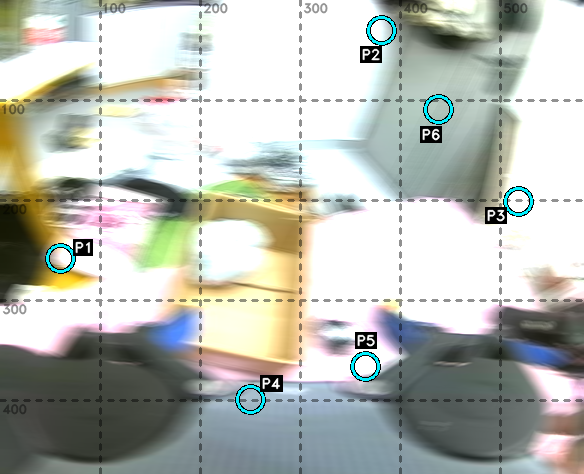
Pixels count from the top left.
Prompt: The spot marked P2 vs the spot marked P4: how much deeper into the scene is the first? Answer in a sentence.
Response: In this image, the spot marked P2 is behind the spot marked P4 by roughly 96.9cm.

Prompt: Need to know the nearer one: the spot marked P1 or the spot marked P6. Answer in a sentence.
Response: In the comparison between the spot marked P1 and the spot marked P6, the closer to the camera is the spot marked P1.

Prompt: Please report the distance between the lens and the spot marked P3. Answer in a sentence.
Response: By my estimate, the spot marked P3 is 82.6cm from the camera.

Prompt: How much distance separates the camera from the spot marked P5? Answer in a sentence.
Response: Along the camera's viewing axis, the spot marked P5 is 32.2cm out.

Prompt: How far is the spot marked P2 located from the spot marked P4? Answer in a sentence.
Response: The Euclidean distance from the spot marked P2 to the spot marked P4 measures 157.7cm.

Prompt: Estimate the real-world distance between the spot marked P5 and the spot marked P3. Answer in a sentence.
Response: The spot marked P3 lies at a distance from the spot marked P5 of about 104.9cm.

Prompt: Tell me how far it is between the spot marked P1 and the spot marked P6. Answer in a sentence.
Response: The actual distance between the spot marked P1 and the spot marked P6 is close to 166.8cm.

